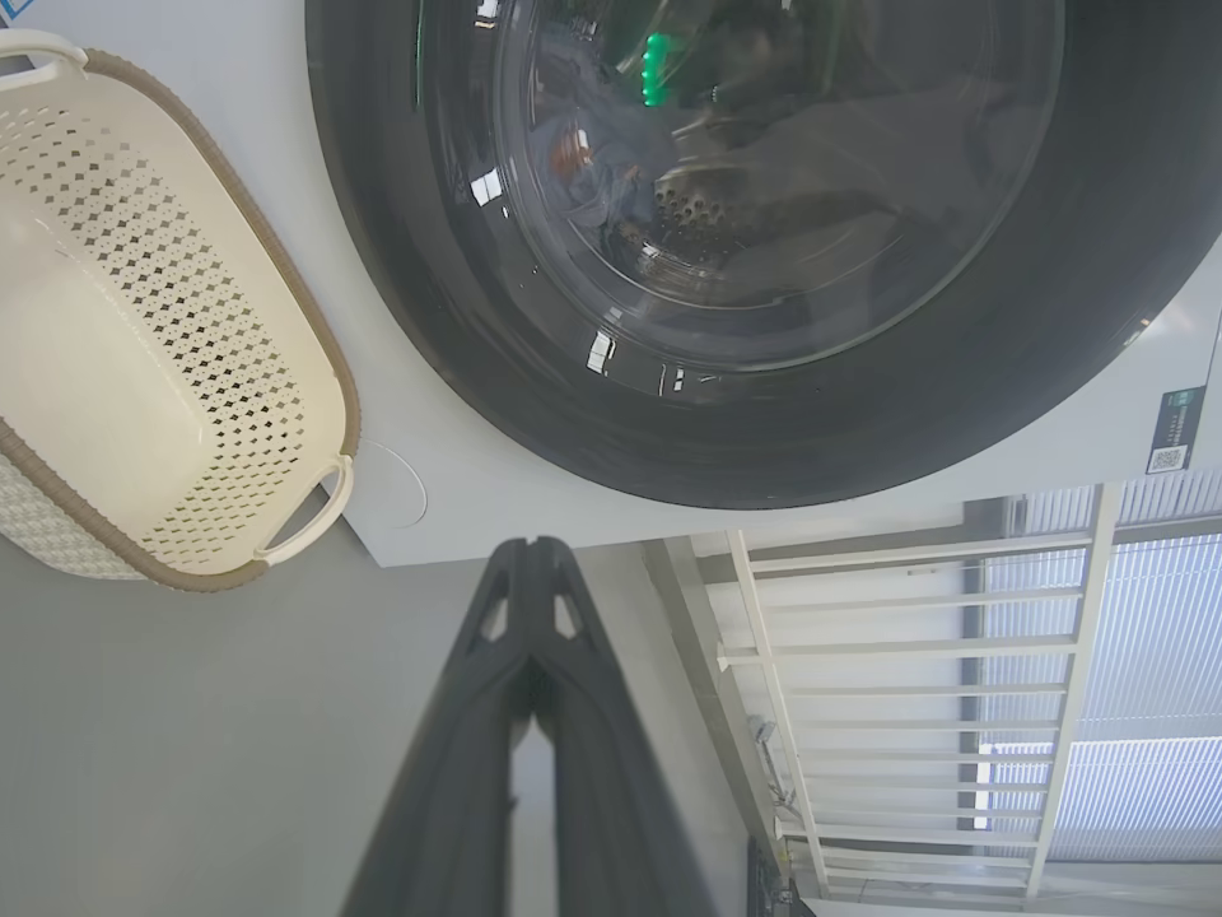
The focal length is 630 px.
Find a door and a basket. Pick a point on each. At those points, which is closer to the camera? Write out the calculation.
Door: pixel (1109, 254), depth ~ 30.0 cm
Basket: pixel (52, 320), depth ~ 41.7 cm
Comparison: 30.0 < 41.7
Closer: door
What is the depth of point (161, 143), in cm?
37.9
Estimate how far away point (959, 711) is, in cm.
173.6
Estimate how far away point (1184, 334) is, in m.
0.334
